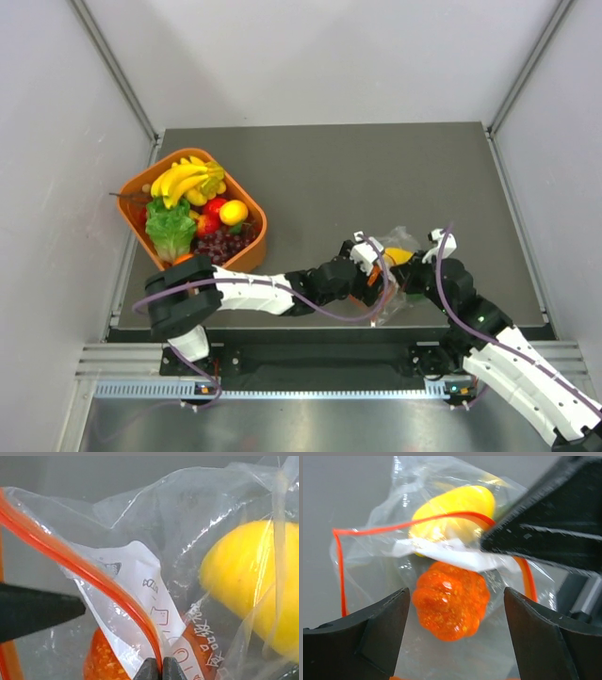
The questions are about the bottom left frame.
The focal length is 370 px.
Input: Say whether point <84, 479> sits closer to the lens than point <0, 486> does. Return a boolean.
Output: True
Input: Say whether point <240, 648> sits closer to the lens than point <55, 655> does. Return a boolean.
Output: True
Input: Say whether point <2, 508> sits closer to the lens than point <241, 593> does. Return a boolean.
Output: True
Input: Quick sanity check: point <234, 562> more than 28 centimetres out from the camera? Return a boolean.
Output: False
